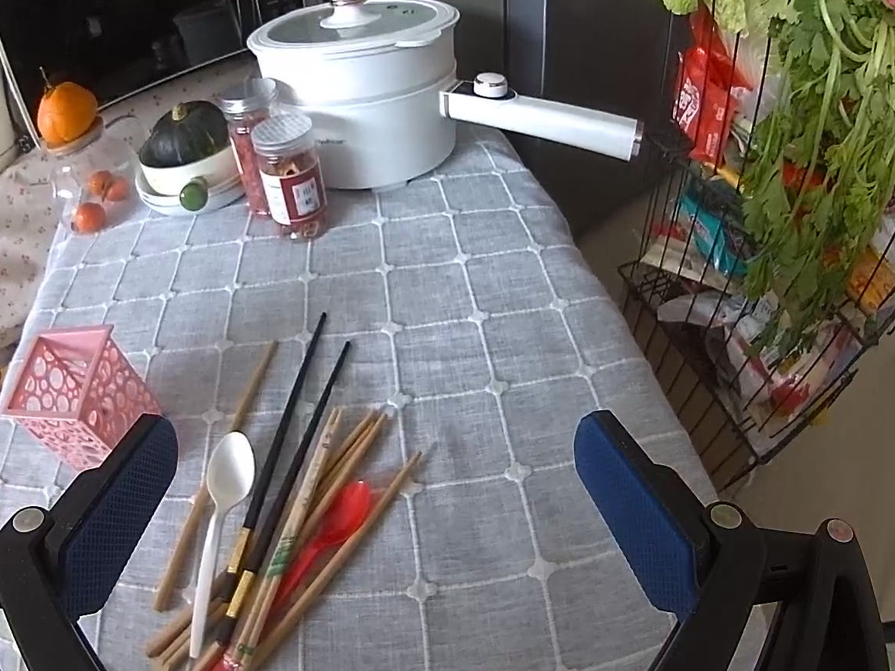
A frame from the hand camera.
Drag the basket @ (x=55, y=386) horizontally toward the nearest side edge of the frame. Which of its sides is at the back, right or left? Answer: right
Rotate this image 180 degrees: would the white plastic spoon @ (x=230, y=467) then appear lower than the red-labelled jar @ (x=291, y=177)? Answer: no
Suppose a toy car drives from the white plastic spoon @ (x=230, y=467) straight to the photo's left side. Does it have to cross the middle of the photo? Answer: no
